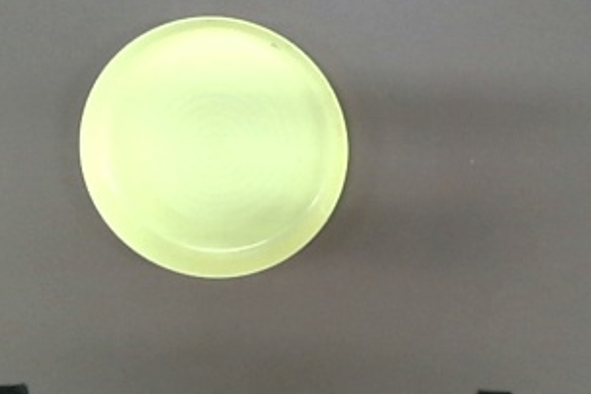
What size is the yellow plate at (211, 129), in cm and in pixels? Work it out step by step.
True span ≈ 18.5 cm
Edges: (80, 148), (346, 148)
Span in the image = 346 - 80 = 266 px
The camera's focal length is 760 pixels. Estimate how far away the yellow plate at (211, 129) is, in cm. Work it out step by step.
Depth = focal length · true span / span in the image = 760 · 18.5 / 266 = 52.9 cm
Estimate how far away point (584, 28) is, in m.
0.52
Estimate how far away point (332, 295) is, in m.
0.56
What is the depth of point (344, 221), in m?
0.55
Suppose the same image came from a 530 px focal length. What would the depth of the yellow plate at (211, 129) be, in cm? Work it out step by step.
Depth = focal length · true span / span in the image = 530 · 18.5 / 266 = 36.9 cm
